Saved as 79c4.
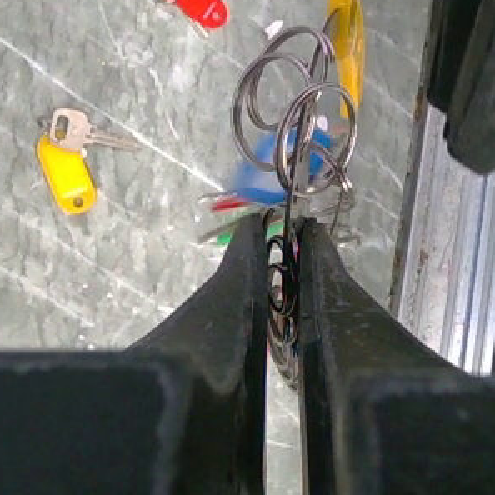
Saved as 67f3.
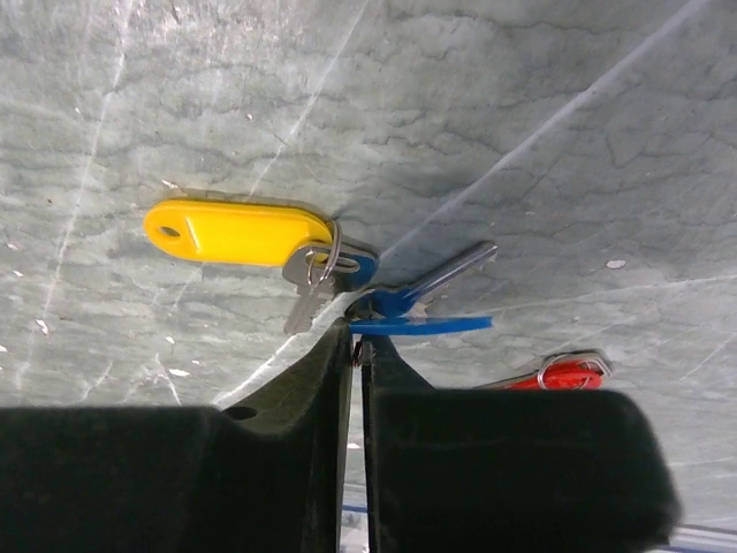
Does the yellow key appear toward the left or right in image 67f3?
left
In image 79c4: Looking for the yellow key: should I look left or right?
left
